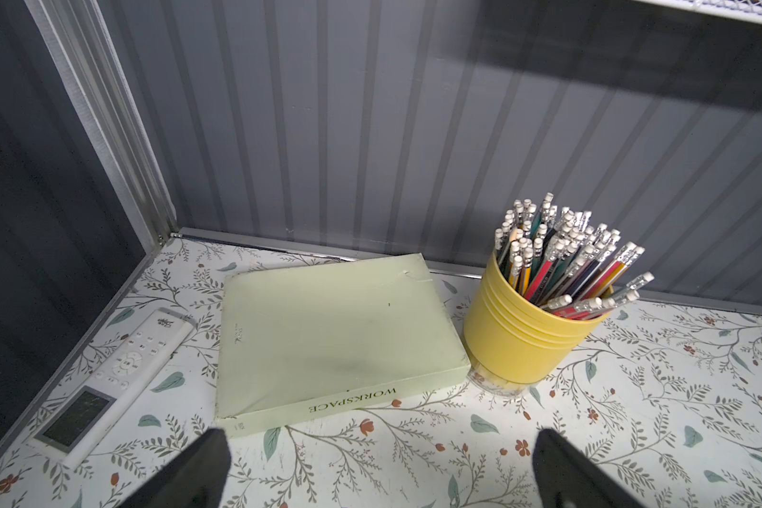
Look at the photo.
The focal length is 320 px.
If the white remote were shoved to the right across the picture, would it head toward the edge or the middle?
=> The middle.
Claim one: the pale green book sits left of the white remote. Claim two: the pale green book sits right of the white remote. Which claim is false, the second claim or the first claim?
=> The first claim.
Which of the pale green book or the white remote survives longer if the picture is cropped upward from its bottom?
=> The pale green book.
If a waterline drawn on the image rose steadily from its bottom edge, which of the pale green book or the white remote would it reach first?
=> The white remote.
